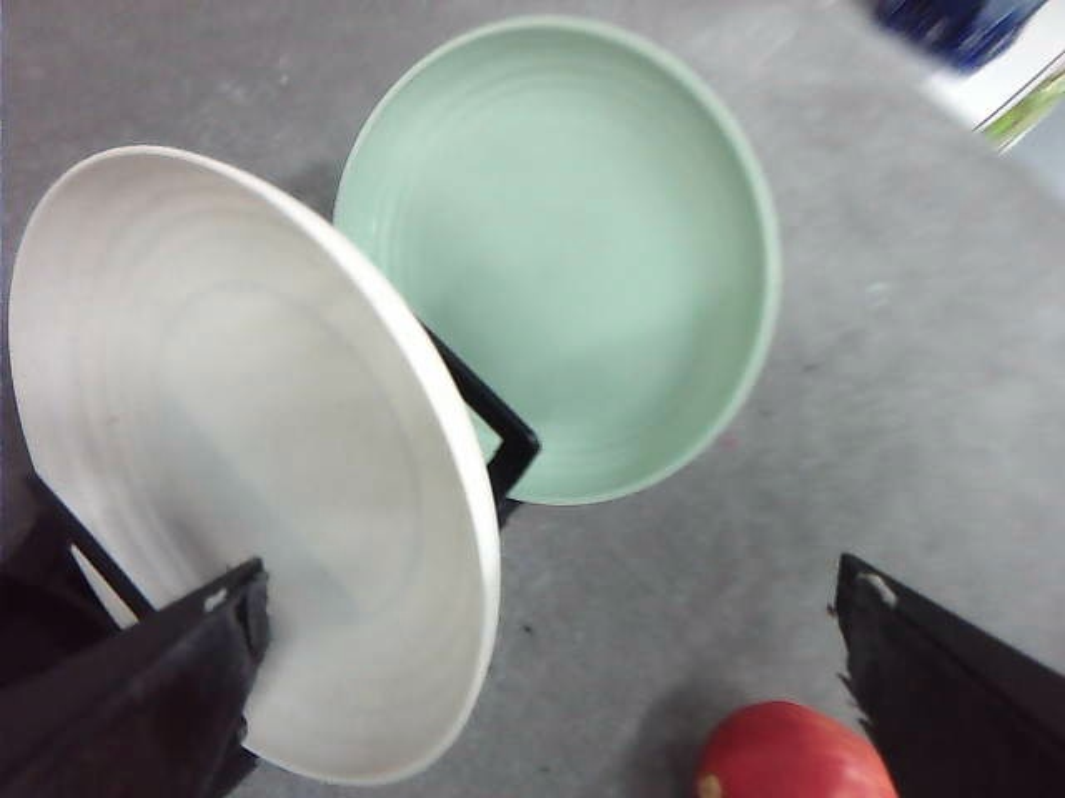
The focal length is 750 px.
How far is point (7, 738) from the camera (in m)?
0.075
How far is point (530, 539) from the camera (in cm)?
37.4
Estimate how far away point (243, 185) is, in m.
0.194
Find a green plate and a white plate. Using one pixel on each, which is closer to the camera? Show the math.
Green plate: pixel (559, 198), depth ≈ 34.2 cm
White plate: pixel (235, 398), depth ≈ 25.9 cm
Depths: 25.9 < 34.2
Closer: white plate
